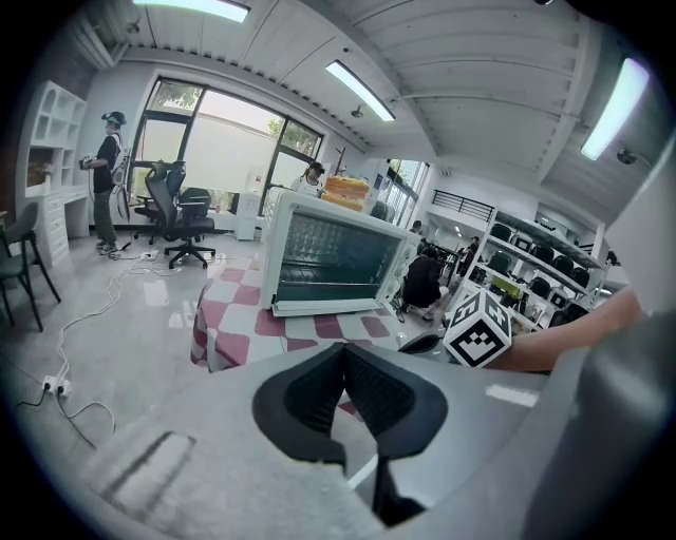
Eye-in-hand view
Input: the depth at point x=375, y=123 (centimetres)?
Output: 244.4 cm
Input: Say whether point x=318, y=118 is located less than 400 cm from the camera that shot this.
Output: Yes
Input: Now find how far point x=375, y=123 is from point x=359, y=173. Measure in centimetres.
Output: 132.3 cm
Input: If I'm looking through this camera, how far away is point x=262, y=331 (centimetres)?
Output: 29.5 cm
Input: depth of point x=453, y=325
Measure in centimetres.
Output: 18.4 cm
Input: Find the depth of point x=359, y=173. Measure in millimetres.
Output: 3686 mm
